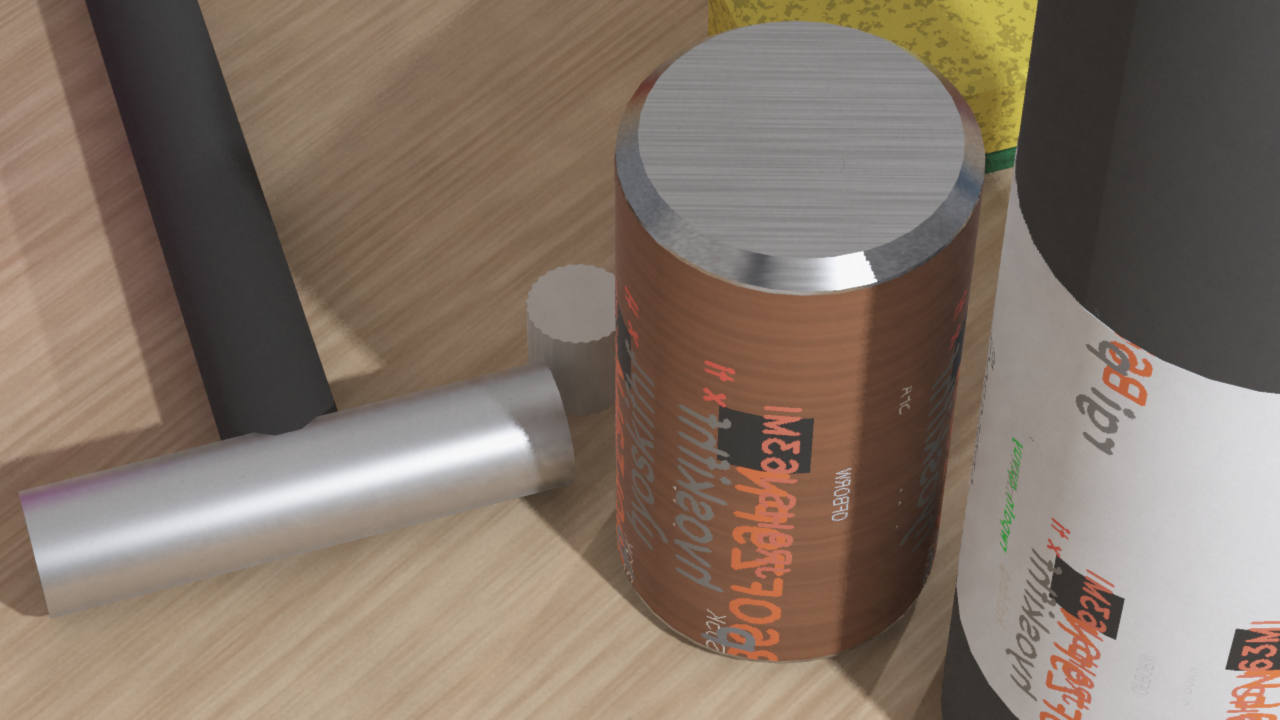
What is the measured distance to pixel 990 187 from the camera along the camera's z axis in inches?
28.18

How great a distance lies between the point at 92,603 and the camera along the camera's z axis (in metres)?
0.63

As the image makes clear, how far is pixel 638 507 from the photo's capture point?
0.61 m

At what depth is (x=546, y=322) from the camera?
658mm

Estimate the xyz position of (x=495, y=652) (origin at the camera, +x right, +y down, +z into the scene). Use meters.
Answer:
(-0.029, 0.059, 0.634)

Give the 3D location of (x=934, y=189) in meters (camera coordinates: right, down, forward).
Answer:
(0.051, -0.030, 0.550)

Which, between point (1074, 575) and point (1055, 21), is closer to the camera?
point (1055, 21)

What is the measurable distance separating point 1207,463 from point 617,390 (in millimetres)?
145

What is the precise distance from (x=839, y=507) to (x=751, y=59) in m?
0.09

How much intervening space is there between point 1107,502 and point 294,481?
0.611 feet

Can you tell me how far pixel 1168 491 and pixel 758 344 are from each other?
8.4cm

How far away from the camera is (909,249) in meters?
0.54

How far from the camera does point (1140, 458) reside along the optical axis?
50.2 centimetres

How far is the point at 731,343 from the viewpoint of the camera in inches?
21.83

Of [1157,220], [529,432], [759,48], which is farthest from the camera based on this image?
[529,432]

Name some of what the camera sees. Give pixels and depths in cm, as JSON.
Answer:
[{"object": "can", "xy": [789, 333], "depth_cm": 54.9}, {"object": "cap", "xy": [575, 334], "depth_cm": 65.6}]

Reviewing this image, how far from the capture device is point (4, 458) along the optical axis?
66.5 centimetres
